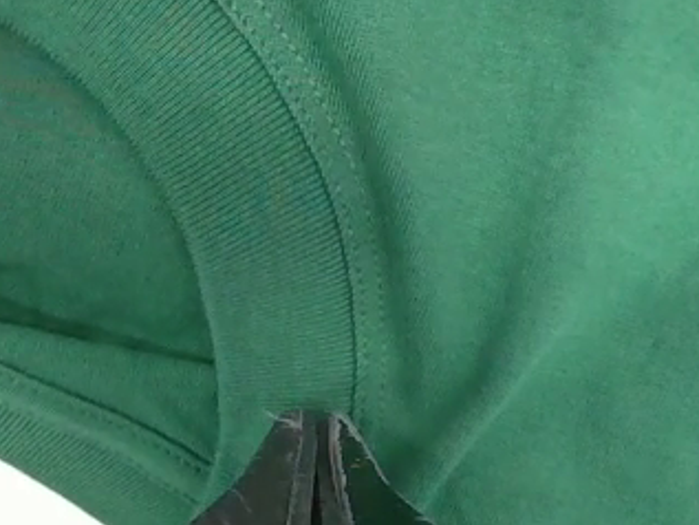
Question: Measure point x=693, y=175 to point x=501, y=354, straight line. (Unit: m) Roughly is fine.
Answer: 0.04 m.

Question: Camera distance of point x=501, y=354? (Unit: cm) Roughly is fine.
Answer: 15 cm.

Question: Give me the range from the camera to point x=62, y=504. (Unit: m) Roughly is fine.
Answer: 0.19 m.

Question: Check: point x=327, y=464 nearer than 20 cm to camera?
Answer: Yes.

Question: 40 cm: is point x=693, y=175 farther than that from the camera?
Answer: No.

